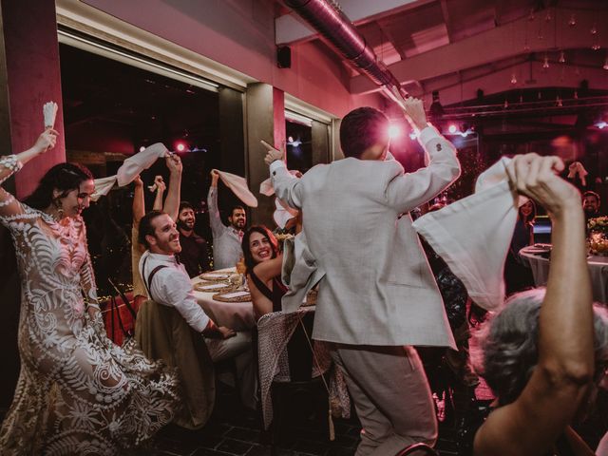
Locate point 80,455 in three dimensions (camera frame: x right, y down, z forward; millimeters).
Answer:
(-1126, 1145, 2252)

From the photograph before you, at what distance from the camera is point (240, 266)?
392cm

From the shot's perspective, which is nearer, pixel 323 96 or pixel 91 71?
pixel 91 71

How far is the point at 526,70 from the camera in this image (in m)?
12.0

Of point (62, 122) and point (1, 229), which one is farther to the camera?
point (62, 122)

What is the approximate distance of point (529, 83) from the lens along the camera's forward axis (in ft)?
38.8

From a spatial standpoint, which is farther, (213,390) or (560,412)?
(213,390)

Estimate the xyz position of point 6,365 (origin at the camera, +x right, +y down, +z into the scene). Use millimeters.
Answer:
(-1846, 851, 2773)

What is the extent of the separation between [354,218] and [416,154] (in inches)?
532

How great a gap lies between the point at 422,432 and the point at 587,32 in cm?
988

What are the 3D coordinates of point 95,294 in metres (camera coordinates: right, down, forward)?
(-1.13, 0.36, 2.42)

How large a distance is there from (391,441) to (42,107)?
2.93 metres

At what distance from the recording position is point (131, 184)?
4918 mm

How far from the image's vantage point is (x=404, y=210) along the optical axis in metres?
1.70

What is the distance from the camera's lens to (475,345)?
1.18 meters

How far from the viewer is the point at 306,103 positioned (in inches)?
300

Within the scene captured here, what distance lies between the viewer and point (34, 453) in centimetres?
220

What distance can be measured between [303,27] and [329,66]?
2355 millimetres

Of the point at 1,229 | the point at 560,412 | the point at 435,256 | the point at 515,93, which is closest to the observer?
the point at 560,412

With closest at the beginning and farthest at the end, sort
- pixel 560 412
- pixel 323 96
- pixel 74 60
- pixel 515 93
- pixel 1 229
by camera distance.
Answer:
pixel 560 412, pixel 1 229, pixel 74 60, pixel 323 96, pixel 515 93

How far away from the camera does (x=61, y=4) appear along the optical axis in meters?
3.57

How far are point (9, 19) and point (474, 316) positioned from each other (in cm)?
521

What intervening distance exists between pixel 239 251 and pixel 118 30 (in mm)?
2490
